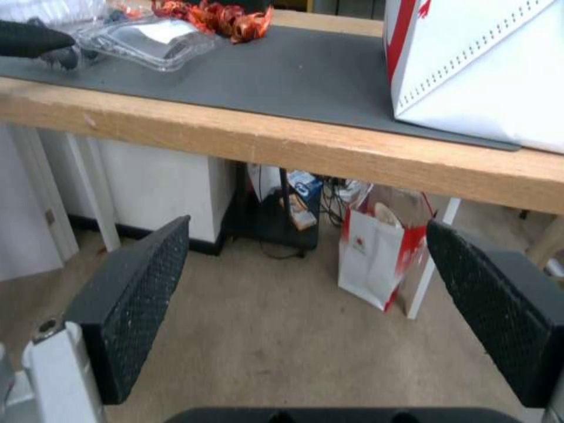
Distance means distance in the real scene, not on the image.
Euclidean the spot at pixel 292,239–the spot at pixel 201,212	41 cm
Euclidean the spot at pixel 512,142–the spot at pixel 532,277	23 cm
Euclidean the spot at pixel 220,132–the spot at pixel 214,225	100 cm
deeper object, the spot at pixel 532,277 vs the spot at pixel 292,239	The spot at pixel 292,239
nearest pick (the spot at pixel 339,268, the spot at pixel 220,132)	The spot at pixel 220,132
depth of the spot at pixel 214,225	122 cm
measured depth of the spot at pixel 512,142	25 cm
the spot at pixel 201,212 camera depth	119 cm
